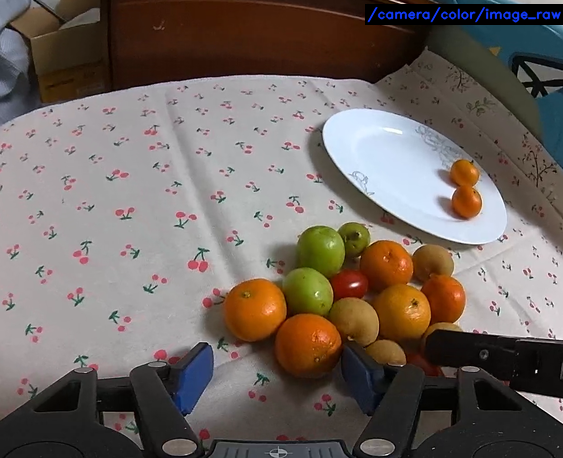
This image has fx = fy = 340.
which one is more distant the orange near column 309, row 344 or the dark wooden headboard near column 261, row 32 Looking at the orange near column 309, row 344 and the dark wooden headboard near column 261, row 32, the one further back is the dark wooden headboard.
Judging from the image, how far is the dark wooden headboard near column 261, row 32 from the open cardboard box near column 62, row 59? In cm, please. The Euclidean distance from the dark wooden headboard near column 261, row 32 to the open cardboard box near column 62, row 59 measures 32.4 centimetres.
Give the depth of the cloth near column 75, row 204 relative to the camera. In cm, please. The z-distance from the camera to the cloth near column 75, row 204 is 21.3 centimetres.
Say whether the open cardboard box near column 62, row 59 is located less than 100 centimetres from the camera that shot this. Yes
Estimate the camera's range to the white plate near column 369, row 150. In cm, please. The depth of the white plate near column 369, row 150 is 32.3 centimetres.
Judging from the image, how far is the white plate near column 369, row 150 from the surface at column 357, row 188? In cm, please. The distance of the white plate near column 369, row 150 from the surface at column 357, row 188 is about 6.8 centimetres.
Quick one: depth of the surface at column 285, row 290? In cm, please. In camera coordinates, the surface at column 285, row 290 has a depth of 17.4 centimetres.
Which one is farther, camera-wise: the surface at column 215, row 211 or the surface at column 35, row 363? Comparing the surface at column 215, row 211 with the surface at column 35, row 363, the object at greater depth is the surface at column 215, row 211.
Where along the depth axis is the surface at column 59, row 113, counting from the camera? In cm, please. From where the picture was taken, the surface at column 59, row 113 is about 28.6 centimetres away.
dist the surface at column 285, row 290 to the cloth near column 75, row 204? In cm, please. The straight-line distance between the surface at column 285, row 290 and the cloth near column 75, row 204 is 16.5 centimetres.
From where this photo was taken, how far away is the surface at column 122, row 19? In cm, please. The surface at column 122, row 19 is at a depth of 31.5 centimetres.
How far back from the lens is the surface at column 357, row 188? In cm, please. In this image, the depth of the surface at column 357, row 188 is roughly 27.9 centimetres.
